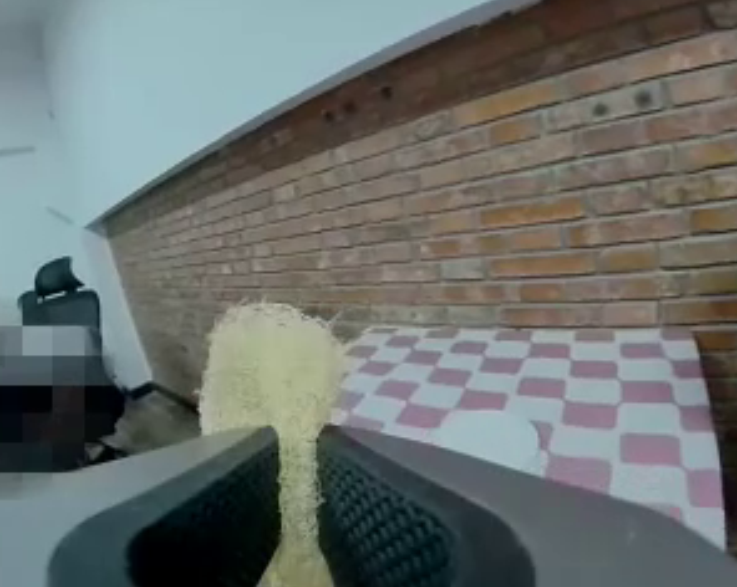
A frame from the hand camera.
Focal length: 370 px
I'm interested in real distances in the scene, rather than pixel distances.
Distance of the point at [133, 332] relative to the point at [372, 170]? about 102.0 inches
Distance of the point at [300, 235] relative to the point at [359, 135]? about 15.8 inches
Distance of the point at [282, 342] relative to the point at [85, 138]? about 100.4 inches
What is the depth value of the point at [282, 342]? about 4.3 inches
